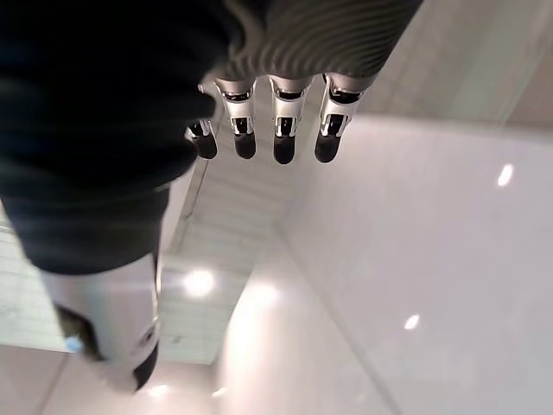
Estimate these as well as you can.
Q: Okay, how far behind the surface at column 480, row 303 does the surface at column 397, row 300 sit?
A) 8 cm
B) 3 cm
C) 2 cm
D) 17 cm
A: D
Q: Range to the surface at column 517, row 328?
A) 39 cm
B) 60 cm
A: A
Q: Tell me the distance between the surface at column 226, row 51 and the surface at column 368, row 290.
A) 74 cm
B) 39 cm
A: A
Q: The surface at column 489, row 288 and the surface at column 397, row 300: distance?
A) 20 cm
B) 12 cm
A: A
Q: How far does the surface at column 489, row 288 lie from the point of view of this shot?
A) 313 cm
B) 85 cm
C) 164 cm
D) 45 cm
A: D
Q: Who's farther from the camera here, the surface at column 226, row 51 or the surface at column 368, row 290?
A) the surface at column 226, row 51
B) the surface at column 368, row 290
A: B
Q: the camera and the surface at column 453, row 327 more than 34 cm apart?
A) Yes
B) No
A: A
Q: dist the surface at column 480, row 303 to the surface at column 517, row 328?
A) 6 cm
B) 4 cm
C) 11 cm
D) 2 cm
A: A
